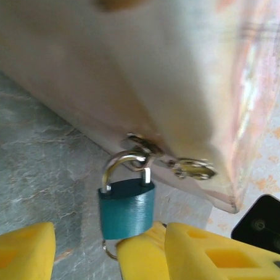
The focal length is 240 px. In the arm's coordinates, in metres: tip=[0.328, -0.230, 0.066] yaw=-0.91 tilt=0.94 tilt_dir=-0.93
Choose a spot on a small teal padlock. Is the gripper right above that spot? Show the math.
Small teal padlock: at (126, 208)
Going straight down, the gripper lands at: (24, 185)
Gap right in the image ≈ 0.016 m
Gap up in the image ≈ 0.001 m
Image right, in the arm's axes = (cos(yaw), sin(yaw)) = (cos(-0.91), sin(-0.91)) = (0.614, -0.790)
Image up, in the arm's axes = (-sin(yaw), cos(yaw)) = (0.790, 0.614)
Move = gap right × image right + gap up × image up = 0.016 × (0.614, -0.790) + 0.001 × (0.790, 0.614) = (0.011, -0.012) m
Goal = tip + move = (0.328, -0.230) + (0.011, -0.012) = (0.339, -0.242) m
Distance to move = √(0.011² + (-0.012)²) = 0.016 m
Lined up (within 0.02 m)? 0.016 < 0.02, so yes
